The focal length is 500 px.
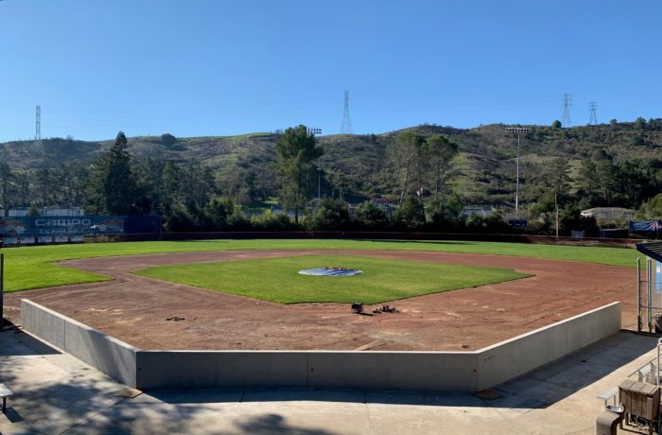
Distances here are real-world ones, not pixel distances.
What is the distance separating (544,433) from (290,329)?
8670 mm

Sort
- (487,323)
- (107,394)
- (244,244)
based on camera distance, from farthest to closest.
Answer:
(244,244) > (487,323) > (107,394)

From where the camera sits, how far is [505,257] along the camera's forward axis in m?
42.6

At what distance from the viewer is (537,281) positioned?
27.4 metres

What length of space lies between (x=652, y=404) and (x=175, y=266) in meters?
30.1

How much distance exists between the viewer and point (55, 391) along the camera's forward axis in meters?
9.82

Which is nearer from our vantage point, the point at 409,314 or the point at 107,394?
the point at 107,394

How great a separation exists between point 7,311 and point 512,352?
17.6 m

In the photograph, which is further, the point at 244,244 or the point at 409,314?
the point at 244,244

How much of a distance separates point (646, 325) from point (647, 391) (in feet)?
33.2

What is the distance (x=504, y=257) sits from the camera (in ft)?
140

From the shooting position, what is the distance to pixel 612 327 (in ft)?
50.1

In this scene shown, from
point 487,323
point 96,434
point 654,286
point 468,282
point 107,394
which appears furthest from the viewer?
point 468,282

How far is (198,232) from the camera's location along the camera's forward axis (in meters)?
73.8

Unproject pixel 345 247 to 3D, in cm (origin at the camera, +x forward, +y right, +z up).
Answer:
(5353, 157, -319)

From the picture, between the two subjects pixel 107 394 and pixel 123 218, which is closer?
pixel 107 394

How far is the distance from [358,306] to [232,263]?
761 inches

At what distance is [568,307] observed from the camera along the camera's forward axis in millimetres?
19625

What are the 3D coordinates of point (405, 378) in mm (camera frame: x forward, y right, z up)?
(9930, 1475, -3203)

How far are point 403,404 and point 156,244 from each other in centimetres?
5376

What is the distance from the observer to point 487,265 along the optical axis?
118 feet

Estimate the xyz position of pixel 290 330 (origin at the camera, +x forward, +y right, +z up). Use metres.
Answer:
(15.27, -1.23, -3.45)

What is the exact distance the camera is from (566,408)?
9234 millimetres
